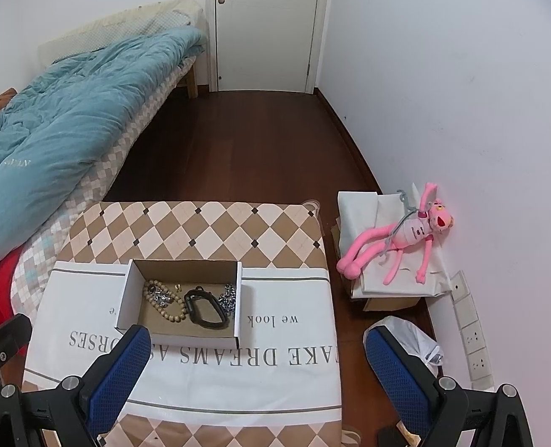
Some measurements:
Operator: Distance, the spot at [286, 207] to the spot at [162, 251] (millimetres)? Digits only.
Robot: 275
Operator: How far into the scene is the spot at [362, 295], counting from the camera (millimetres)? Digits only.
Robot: 725
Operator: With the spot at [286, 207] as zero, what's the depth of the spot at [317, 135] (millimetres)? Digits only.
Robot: 1121
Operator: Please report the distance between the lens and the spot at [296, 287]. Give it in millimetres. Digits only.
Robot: 442
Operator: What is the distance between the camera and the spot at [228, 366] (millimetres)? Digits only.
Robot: 341
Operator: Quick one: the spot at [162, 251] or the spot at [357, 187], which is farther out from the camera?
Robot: spot at [357, 187]
